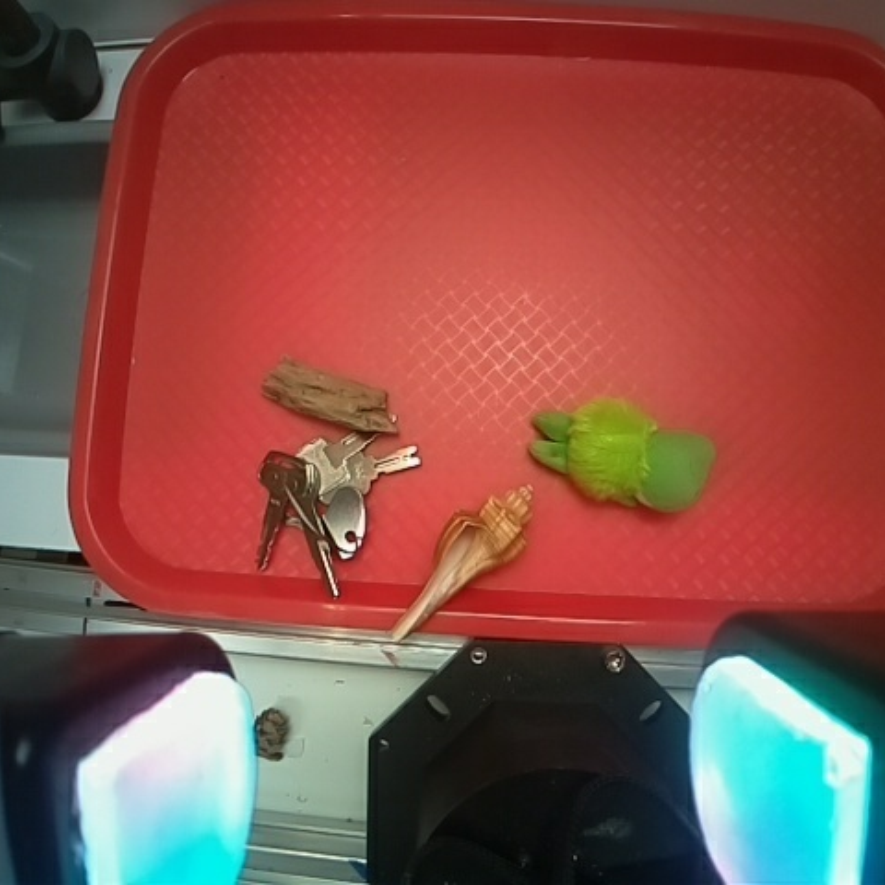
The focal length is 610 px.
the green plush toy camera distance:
10.3 in
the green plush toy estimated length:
3.2 in
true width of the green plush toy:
1.7 in
